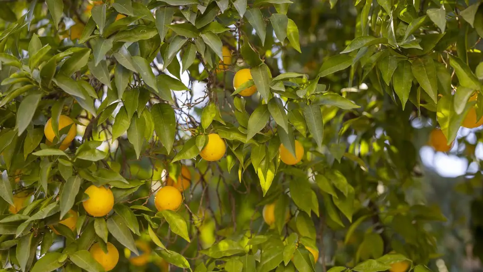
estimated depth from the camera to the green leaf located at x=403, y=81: 1.61m
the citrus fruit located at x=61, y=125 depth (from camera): 1.67m
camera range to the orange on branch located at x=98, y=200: 1.54m
